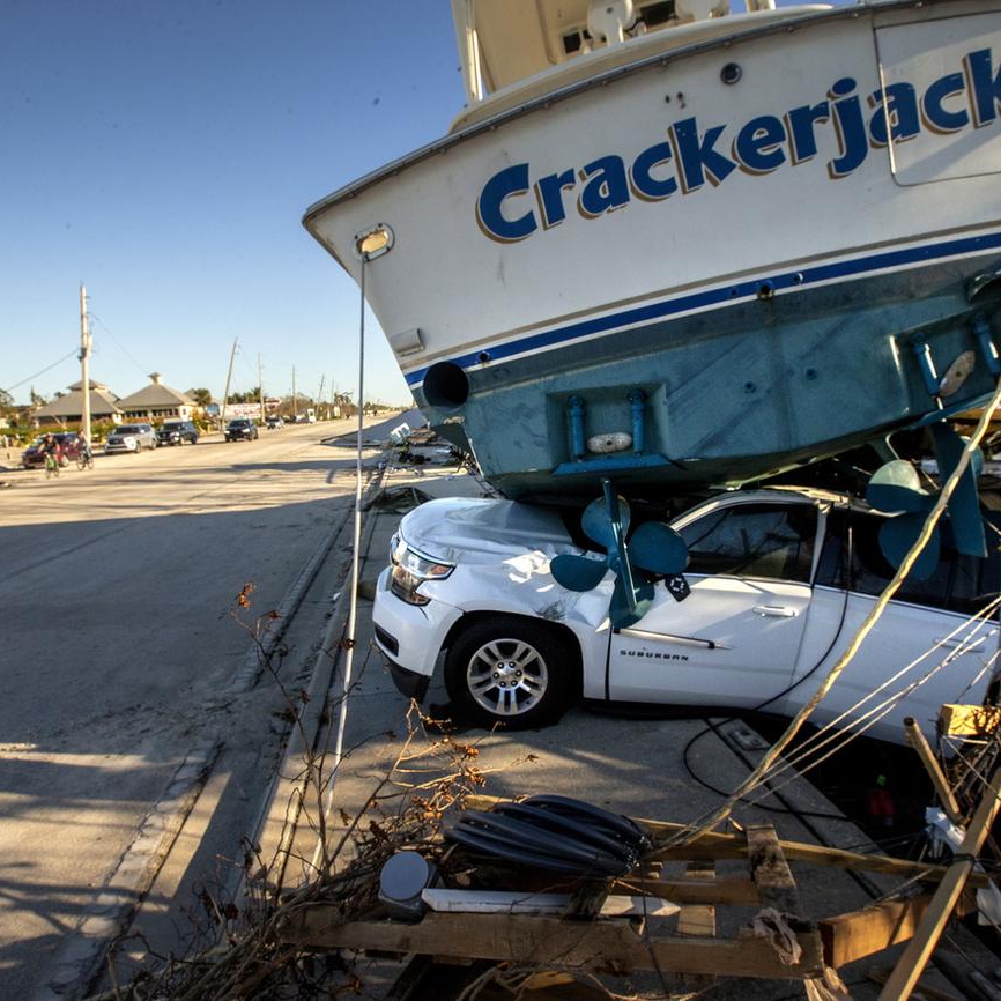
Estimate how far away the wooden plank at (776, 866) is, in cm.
189.3
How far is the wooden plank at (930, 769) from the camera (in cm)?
229.5
